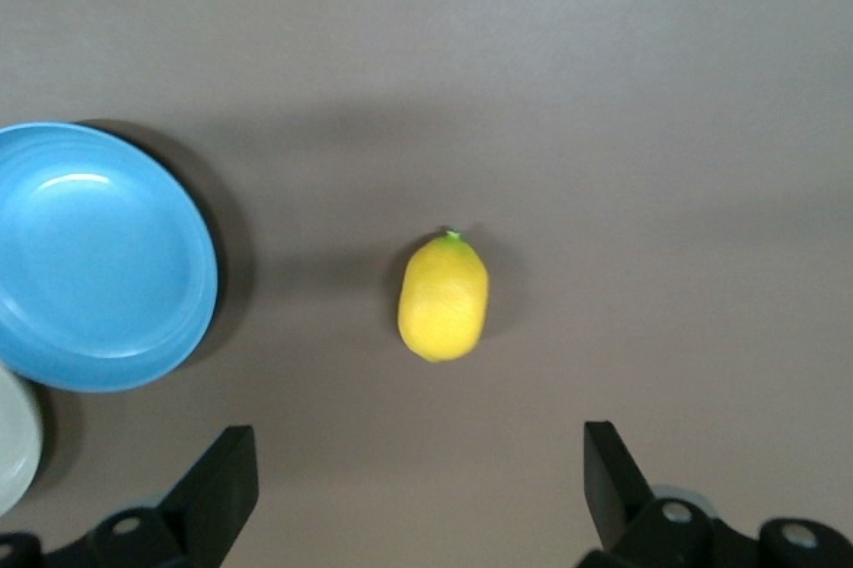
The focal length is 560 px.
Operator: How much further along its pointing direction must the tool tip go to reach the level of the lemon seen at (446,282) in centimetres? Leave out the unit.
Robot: 19.2
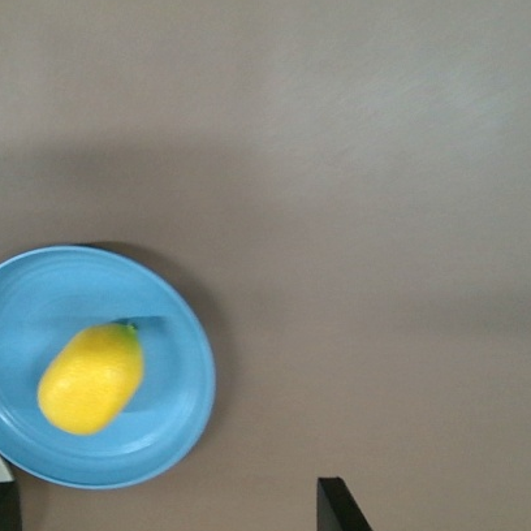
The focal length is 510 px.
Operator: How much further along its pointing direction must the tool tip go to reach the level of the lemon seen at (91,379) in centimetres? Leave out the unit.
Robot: 16.7
